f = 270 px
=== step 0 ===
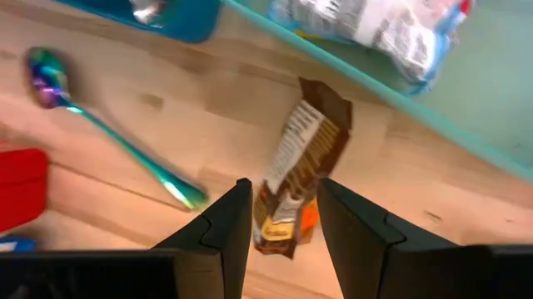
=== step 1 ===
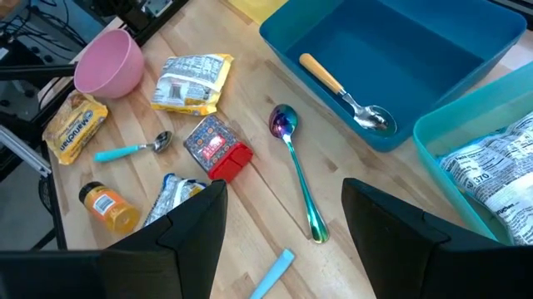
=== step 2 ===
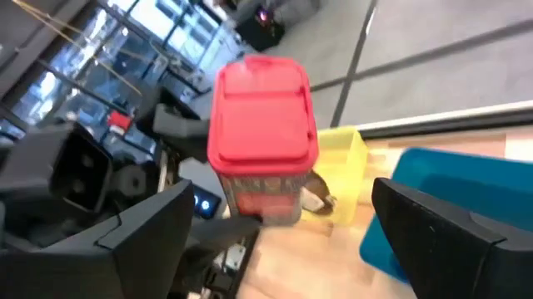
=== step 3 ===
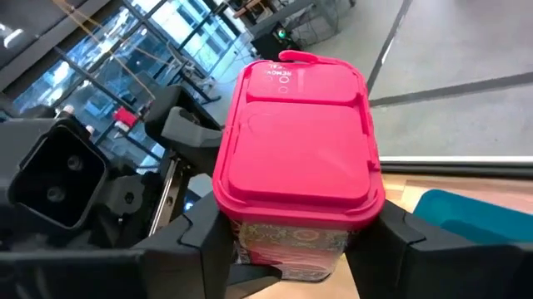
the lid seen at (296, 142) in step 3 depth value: 0.080 m
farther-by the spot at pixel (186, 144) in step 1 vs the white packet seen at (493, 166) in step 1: 0.154 m
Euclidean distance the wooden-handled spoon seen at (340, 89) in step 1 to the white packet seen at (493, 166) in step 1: 0.190 m
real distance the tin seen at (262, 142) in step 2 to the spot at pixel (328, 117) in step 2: 2.000 m
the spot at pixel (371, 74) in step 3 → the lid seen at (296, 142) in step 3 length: 2.434 m
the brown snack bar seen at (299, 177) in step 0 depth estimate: 0.161 m
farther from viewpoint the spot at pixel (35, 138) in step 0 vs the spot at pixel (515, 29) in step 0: the spot at pixel (35, 138) in step 0
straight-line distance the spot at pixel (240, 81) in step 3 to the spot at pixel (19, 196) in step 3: 0.112 m
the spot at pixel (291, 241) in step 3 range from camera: 0.088 m
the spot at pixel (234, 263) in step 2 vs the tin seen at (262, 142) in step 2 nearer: the tin seen at (262, 142) in step 2
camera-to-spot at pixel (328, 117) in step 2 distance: 2.045 m
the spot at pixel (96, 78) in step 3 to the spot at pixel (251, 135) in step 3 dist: 4.594 m
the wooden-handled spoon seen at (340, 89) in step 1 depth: 0.370 m
